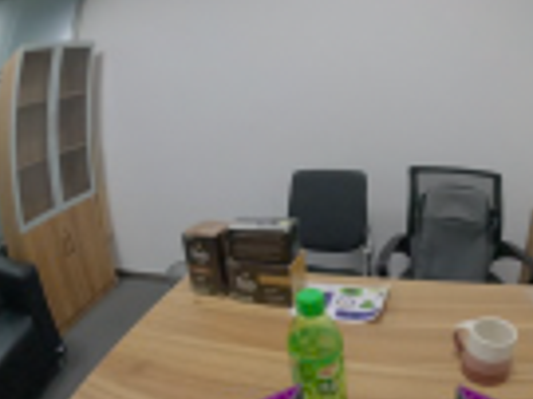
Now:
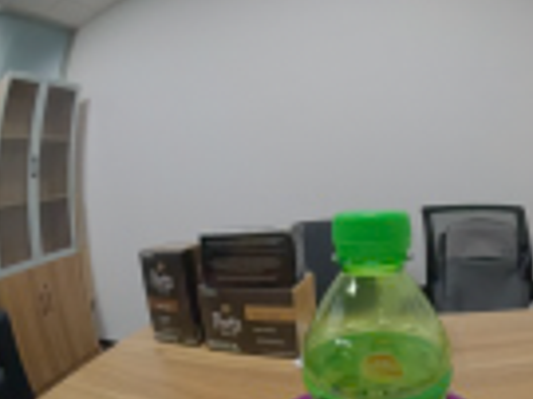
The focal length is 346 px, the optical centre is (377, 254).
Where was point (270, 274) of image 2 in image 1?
[275, 256]
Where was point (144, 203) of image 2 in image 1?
[159, 146]
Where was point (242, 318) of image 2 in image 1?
[257, 281]
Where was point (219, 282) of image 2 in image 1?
[240, 257]
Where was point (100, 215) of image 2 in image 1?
[117, 157]
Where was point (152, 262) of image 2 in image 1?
[192, 242]
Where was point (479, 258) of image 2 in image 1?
[452, 219]
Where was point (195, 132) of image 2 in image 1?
[208, 82]
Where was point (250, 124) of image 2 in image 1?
[260, 76]
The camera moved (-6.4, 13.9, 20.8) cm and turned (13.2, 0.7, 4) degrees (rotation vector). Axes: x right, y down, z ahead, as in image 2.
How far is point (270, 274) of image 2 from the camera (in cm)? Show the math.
Same point in image 1: (275, 256)
Lens distortion: small
Without the rotation = (275, 256) rotated by (-13.2, -0.7, -4) degrees = (270, 345)
Parallax in y = 345 − 274 = 71 px
Pixels from centre = 345 − 254 = 91 px
Depth = (focal length × move down − pixels from centre × move ahead) ÷ parallax = (346 × 13.9 − 91 × 20.8) ÷ 71 = (4809.4 − 1892.8) ÷ 71 = 2916.6 ÷ 71 = 41.1 cm
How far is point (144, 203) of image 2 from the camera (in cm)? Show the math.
Same point in image 1: (159, 146)
Lens distortion: too large to triangulate
Depth by eye ≈ 168.7 cm
